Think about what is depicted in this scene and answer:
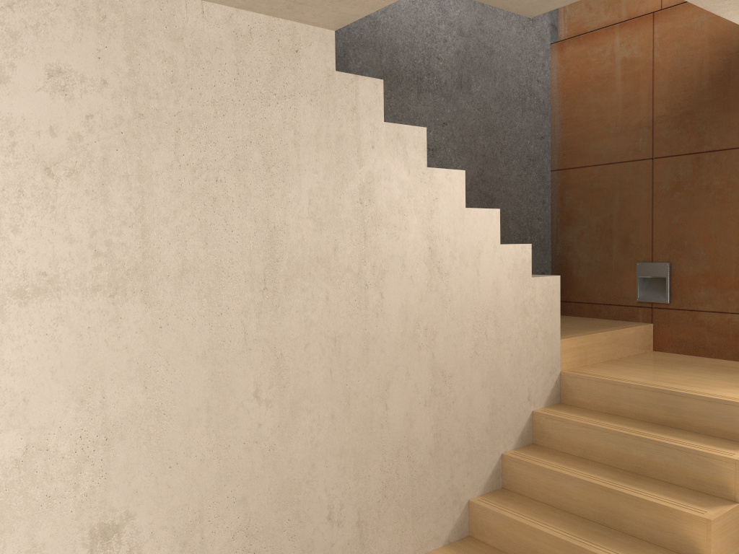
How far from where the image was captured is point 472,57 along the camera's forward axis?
4233 mm

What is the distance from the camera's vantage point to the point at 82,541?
2063mm

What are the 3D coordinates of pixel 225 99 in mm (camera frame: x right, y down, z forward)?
(-522, -645, 2319)

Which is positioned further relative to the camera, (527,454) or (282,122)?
(527,454)

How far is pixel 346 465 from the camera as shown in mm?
2699

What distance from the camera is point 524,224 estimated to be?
4.61 metres

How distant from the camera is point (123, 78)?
6.88 ft

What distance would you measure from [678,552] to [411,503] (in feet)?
3.66

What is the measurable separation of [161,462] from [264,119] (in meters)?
1.30

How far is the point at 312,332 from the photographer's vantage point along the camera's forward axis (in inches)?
102

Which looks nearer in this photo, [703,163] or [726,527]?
[726,527]

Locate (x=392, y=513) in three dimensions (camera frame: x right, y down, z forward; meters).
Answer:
(0.11, 1.06, 2.87)

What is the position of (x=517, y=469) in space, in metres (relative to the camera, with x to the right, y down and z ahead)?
(0.75, 0.97, 3.23)

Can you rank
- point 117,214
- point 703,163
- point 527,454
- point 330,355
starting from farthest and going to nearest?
1. point 703,163
2. point 527,454
3. point 330,355
4. point 117,214

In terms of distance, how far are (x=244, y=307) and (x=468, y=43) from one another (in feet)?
8.85

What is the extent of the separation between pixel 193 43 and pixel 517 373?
2.23 metres

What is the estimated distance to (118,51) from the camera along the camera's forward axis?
2.09m

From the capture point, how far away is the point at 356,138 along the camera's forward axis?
2.68 meters

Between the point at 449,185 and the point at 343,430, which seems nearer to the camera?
the point at 343,430

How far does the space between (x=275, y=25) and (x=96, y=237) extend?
1.05 meters

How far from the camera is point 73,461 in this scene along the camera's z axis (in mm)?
2037

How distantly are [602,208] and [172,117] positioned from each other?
3220mm

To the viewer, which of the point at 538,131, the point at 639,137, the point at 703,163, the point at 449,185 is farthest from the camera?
the point at 538,131
